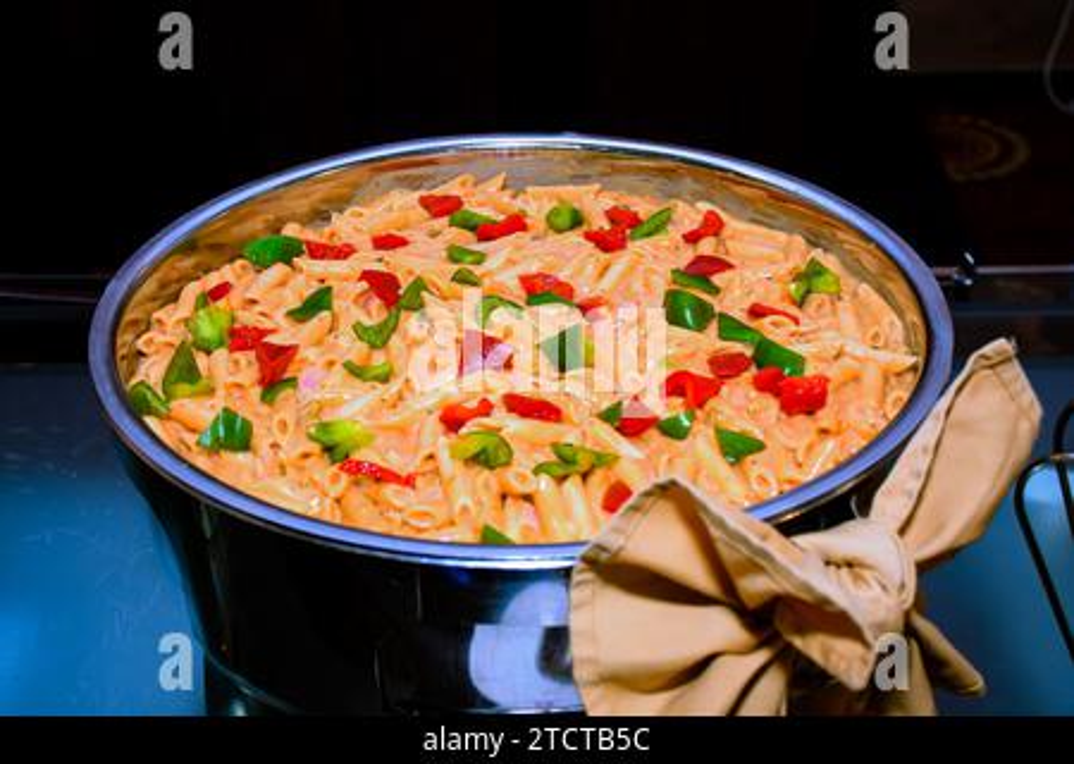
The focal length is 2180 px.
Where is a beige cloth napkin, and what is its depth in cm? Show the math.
Pixel: (795, 593)
Opposite edges: (581, 688), (1029, 450)
Apparent span = √((1029 − 581)² + (688 − 450)²) = 507 px
Real span ≈ 18.9 cm
Depth = focal length × real span / apparent span = 2180 × 18.9 / 507 = 81.3 cm
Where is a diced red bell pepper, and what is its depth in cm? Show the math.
Pixel: (375, 471)
Opposite edges: (340, 464), (416, 481)
Apparent span = √((416 − 340)² + (481 − 464)²) = 78 px
Real span ≈ 3.5 cm
Depth = focal length × real span / apparent span = 2180 × 3.5 / 78 = 97.8 cm
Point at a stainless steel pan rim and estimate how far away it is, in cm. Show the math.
Pixel: (526, 550)
Opposite edges: (96, 385), (948, 321)
Apparent span = √((948 − 96)² + (385 − 321)²) = 854 px
Real span ≈ 35.9 cm
Depth = focal length × real span / apparent span = 2180 × 35.9 / 854 = 91.6 cm
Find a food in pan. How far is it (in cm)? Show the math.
Pixel: (516, 364)
Opposite edges: (137, 371), (903, 349)
Apparent span = √((903 − 137)² + (371 − 349)²) = 766 px
Real span ≈ 36.8 cm
Depth = focal length × real span / apparent span = 2180 × 36.8 / 766 = 104.7 cm
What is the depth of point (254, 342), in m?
1.078
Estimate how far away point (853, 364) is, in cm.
104.5
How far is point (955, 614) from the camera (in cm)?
105.4
